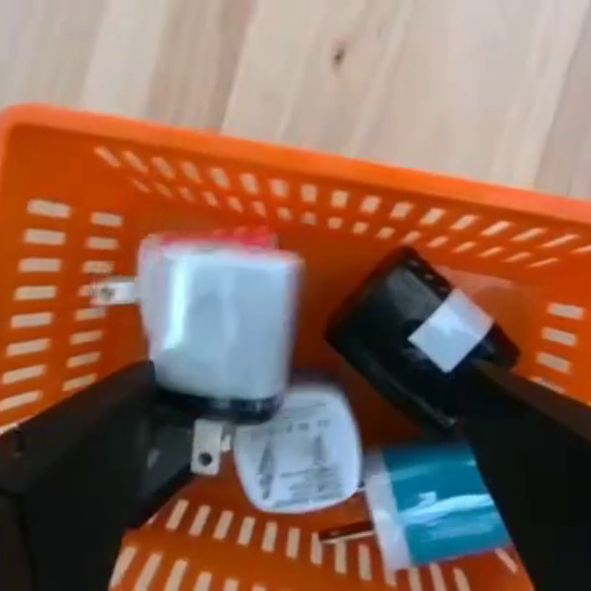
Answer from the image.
Is the white label on the right-hand or left-hand side of the orange tray @ column 28, row 247 in this picture? -> Right
Assess: is the white label narrow enough for a finger spread of 0.03 metres? Write 1 for yes and 0 for no. -> 1
